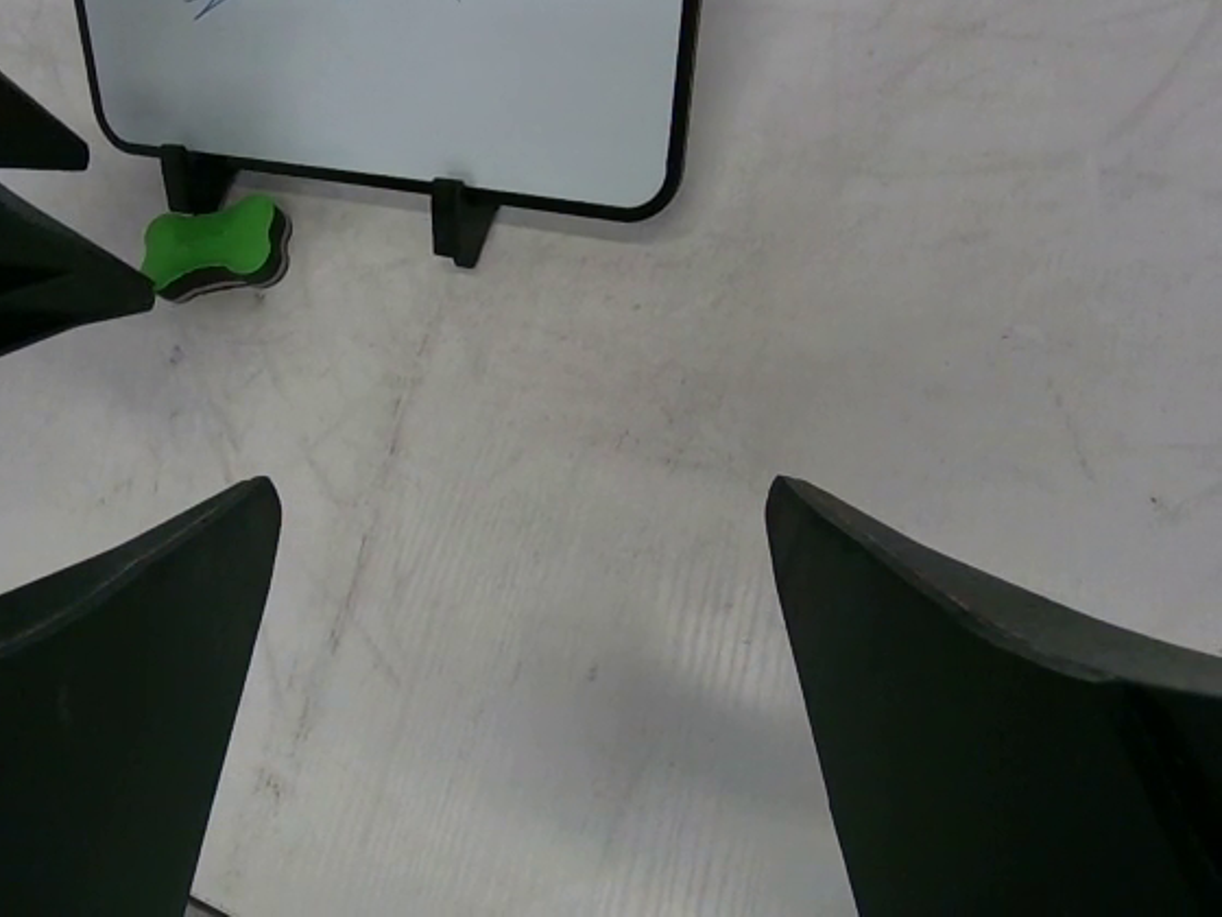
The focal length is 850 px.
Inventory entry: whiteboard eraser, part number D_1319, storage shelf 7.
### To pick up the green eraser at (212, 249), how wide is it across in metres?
0.036 m

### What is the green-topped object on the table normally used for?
Wiping marker off a board

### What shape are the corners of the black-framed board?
Rounded

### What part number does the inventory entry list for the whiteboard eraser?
The part number listed is D_1319.

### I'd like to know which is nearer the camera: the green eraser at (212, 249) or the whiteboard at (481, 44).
the whiteboard

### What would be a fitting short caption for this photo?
Whiteboard and green eraser on a scuffed table

